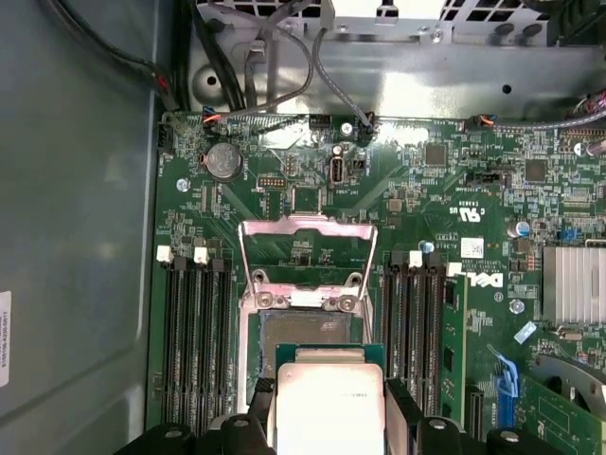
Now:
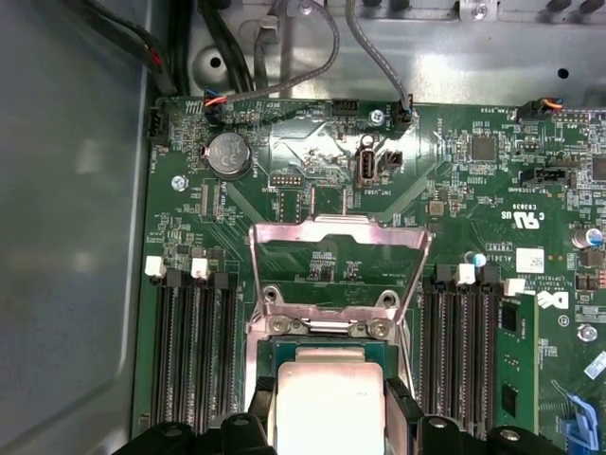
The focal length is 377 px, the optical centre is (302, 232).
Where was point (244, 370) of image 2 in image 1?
[238, 337]
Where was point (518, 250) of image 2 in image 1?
[462, 239]
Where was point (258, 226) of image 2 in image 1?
[245, 222]
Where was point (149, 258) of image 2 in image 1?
[159, 247]
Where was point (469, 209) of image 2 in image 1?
[422, 205]
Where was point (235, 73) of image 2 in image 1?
[228, 90]
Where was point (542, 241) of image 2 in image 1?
[482, 232]
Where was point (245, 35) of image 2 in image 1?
[237, 56]
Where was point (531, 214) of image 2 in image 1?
[474, 210]
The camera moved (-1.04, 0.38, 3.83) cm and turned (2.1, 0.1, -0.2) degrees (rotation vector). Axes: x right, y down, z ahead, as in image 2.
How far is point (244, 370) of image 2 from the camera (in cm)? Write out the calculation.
In image 1: (238, 337)
Lens distortion: small
Corrected for the turn = (238, 337) rotated by (-2.1, -0.1, 0.2) degrees = (236, 352)
Parallax in y = 352 - 370 = -18 px
Pixels from centre = 352 - 232 = 120 px
Depth = (focal length * move down - pixels from centre * move ahead) / parallax = (377 * 0.38 - 120 * 3.83) / (-18) = (143.26 - 459.6) / (-18) = -316.34 / (-18) = 17.6 cm
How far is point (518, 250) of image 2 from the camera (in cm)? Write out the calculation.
In image 1: (462, 239)
Lens distortion: small
Corrected for the turn = (462, 239) rotated by (-2.1, -0.1, 0.2) degrees = (461, 253)
Parallax in x = 461 - 518 = -57 px
Pixels from centre = 461 - 302 = 159 px
Depth = (focal length * move right - pixels from centre * move ahead) / parallax = (377 * (-1.04) - 159 * 3.83) / (-57) = (-392.08 - 608.97) / (-57) = -1001.05 / (-57) = 17.6 cm
